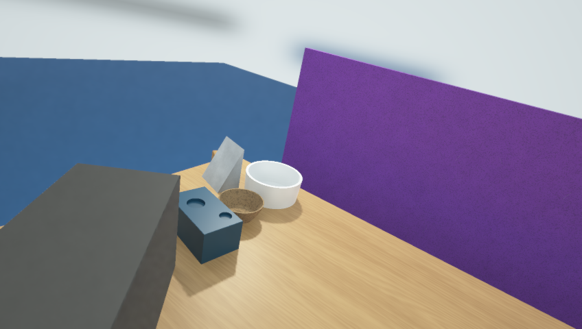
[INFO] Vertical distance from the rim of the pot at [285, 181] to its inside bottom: 1.8 inches
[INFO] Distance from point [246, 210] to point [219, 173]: 4.1 inches
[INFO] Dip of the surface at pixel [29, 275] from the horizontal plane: 0 degrees
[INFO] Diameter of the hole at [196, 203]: 1.1 inches
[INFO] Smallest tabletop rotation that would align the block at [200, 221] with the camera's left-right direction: 46 degrees
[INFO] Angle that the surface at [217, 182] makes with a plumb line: 28 degrees
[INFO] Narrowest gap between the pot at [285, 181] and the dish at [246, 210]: 0.3 inches
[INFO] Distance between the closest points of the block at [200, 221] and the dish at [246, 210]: 0.5 inches
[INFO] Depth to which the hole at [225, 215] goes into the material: 0.2 inches
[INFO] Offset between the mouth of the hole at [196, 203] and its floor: 0.2 inches
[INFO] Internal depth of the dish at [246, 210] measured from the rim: 1.1 inches
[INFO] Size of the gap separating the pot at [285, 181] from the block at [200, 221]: 3.7 inches
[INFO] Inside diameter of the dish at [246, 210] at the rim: 3.0 inches
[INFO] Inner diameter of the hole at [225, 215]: 0.7 inches
